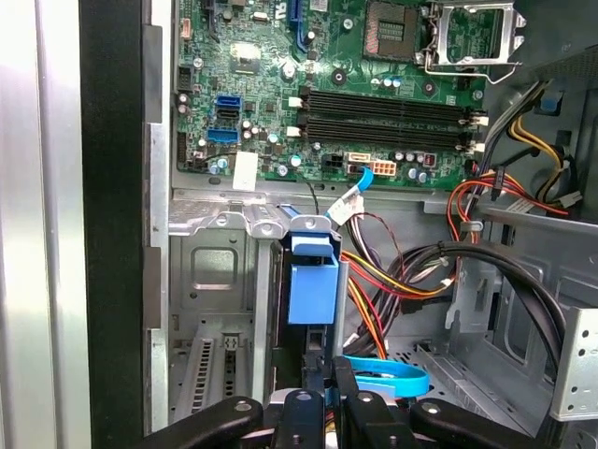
I want the one farther from the camera, point <542, 119> or point <484, 432>.
I think point <542, 119>.

depth of point <192, 404>
Report lengths in cm.
Maybe 21.6 cm.

What's the range from the camera to point <96, 334>? Report lengths in cm.
Point <96, 334> sits about 13.2 cm away.

What distance separates point <565, 152> from the camera? Report lengths in cm.
Point <565, 152> sits about 33.1 cm away.

